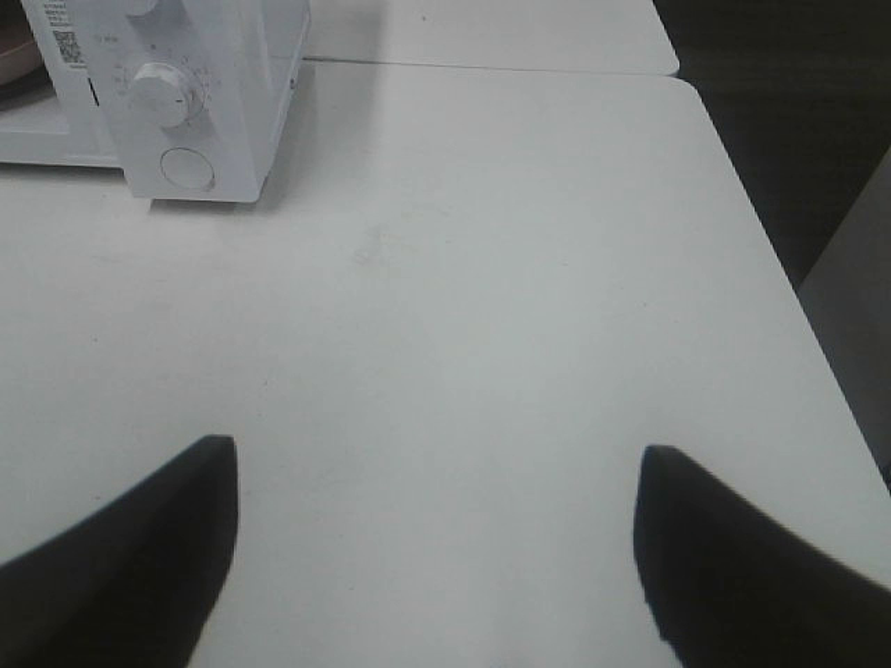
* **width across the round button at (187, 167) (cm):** 4
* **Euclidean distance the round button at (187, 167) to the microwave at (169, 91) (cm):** 7
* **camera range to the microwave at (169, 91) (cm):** 44
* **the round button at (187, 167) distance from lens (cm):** 50
